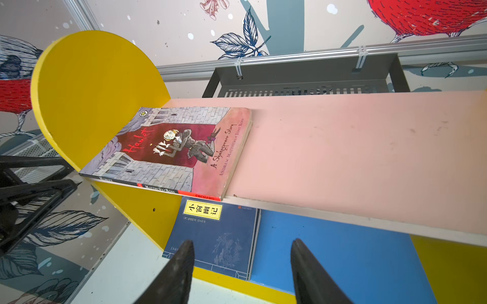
which direction should the robot hand go, and how much, to face the pink top board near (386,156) straight on
Round it.
right 0.14 meters / up 0.01 meters
depth of the book near (175,151)
Round it.
0.21 meters
Which way should the end effector shift to line up with the yellow label, left or right?
left
Which way is the book near (175,151) from the fingertips, left or right, and how far? Round it.
left 0.08 meters
If the end effector travels 0.045 meters straight along where it's pointed, does it stop short of the pink top board?
yes
Looking down the gripper's axis, how far ahead of the tips is the yellow label? Round it.
0.24 meters
